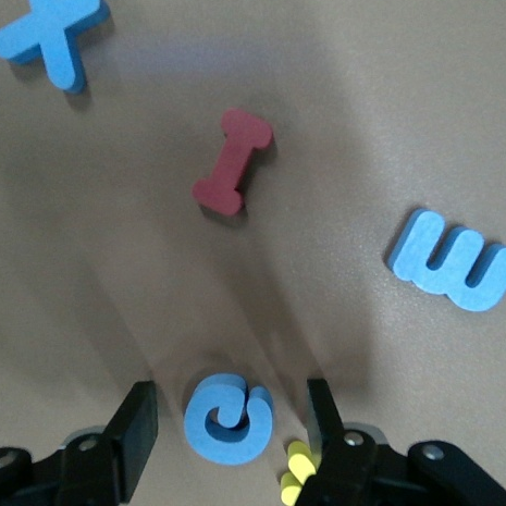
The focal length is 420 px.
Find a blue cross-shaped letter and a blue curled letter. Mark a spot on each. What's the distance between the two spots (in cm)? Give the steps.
Blue cross-shaped letter: at (61, 15), depth ≈ 12.9 cm
Blue curled letter: at (232, 441), depth ≈ 14.8 cm
Difference in the image plane ≈ 14.9 cm
Depth difference = 14.8 - 12.9 = 1.9 cm
Distance = sqrt(difference in the image plane^2 + depth difference^2) = sqrt(14.9^2 + 1.9^2) = 15.0 cm
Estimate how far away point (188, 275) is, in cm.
14.6
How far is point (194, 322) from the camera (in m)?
0.149
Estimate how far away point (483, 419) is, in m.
0.149
